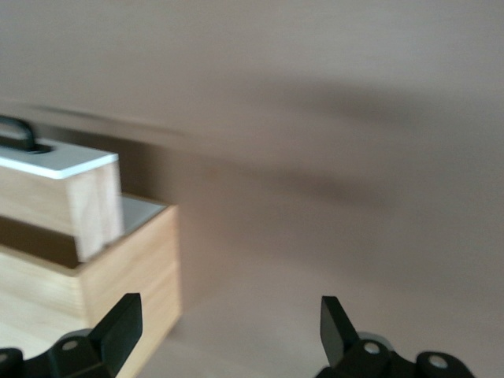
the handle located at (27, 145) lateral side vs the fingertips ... left
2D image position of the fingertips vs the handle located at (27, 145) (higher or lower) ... lower
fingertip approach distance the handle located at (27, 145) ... 20.0 cm
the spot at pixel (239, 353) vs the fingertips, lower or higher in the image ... lower
